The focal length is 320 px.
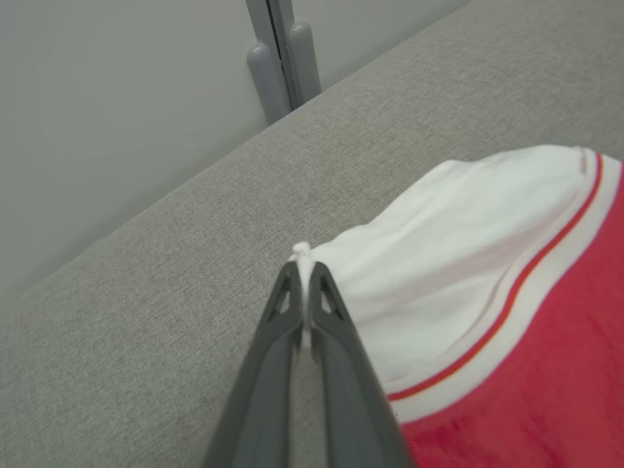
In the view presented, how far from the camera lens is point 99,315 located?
17.1 cm

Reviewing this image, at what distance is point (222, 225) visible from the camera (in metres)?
0.187

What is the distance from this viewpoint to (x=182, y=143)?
44.1cm

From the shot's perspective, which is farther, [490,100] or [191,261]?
[490,100]

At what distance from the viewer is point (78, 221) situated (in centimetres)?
46.3

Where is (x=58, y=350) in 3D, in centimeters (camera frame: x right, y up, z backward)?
(-13.7, -6.2, -16.5)

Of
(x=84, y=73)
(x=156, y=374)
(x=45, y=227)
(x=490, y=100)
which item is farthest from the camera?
(x=45, y=227)

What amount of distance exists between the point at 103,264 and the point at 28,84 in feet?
0.908

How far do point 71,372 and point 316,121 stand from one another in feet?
0.676

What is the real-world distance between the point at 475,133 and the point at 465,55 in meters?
0.084

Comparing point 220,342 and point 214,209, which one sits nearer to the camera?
point 220,342

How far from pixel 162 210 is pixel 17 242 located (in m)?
0.404

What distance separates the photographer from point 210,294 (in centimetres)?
16.6

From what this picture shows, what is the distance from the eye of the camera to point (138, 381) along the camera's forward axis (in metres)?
0.149

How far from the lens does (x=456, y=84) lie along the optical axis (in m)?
0.219

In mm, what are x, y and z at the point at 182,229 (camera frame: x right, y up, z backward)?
(-77, 3, -190)

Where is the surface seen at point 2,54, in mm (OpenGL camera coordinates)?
(-306, 179, -306)

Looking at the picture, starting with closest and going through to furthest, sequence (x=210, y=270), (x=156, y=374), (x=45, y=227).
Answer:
(x=156, y=374), (x=210, y=270), (x=45, y=227)

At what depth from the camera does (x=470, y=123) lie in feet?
0.647

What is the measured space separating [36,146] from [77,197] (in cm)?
9.1

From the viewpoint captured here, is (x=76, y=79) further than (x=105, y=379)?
Yes

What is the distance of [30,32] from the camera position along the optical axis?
0.305 m
